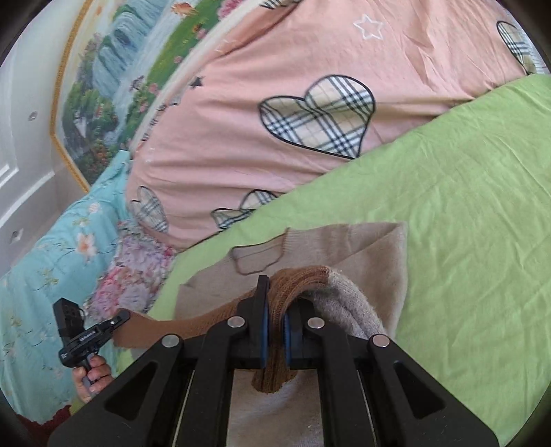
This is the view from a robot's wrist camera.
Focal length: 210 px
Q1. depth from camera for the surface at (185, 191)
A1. The depth is 499 millimeters.

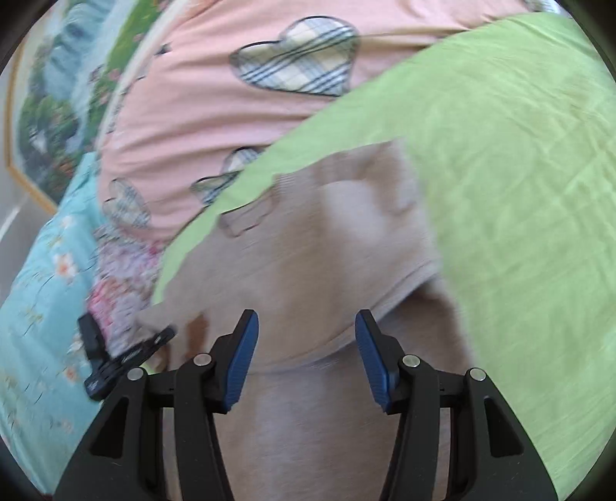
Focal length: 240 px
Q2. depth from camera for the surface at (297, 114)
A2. The depth is 362 millimeters.

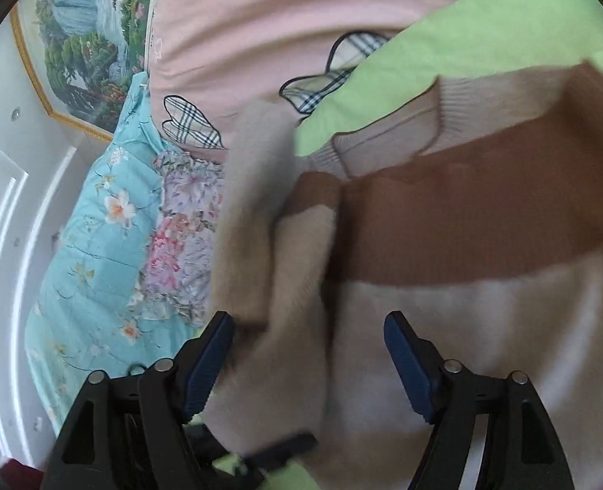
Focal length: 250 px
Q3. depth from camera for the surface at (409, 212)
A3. The depth is 148 millimeters.

